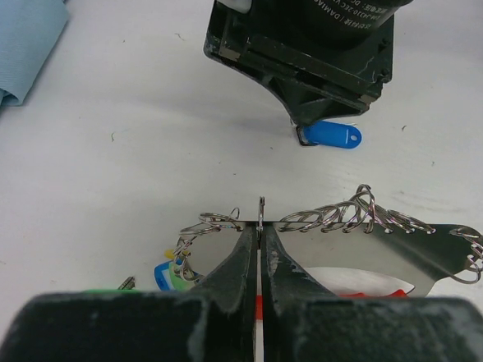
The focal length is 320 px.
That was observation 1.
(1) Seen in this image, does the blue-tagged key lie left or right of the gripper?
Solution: Right.
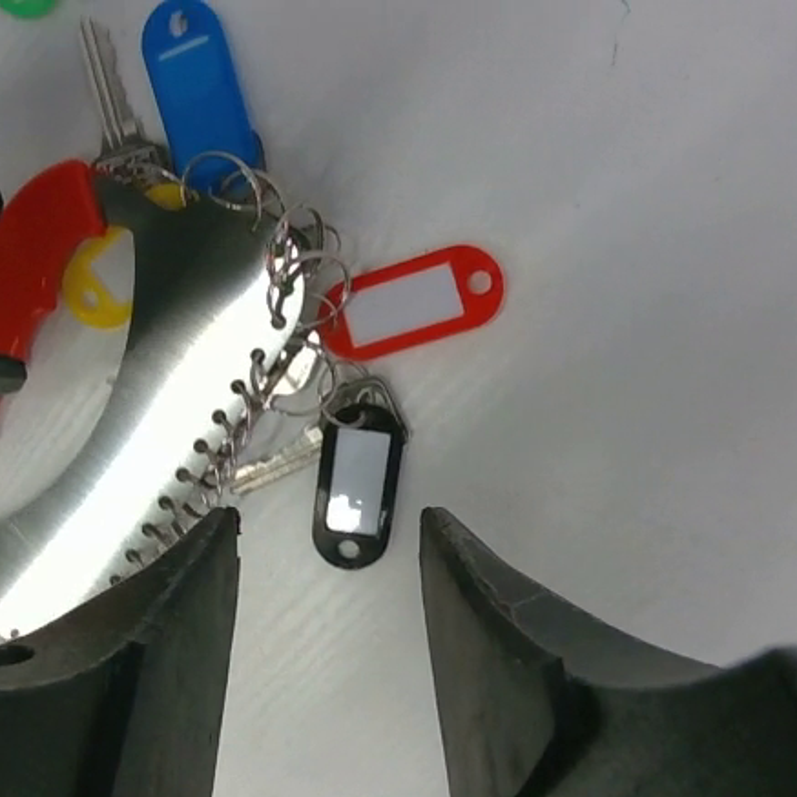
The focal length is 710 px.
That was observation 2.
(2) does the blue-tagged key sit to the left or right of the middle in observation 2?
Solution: Left.
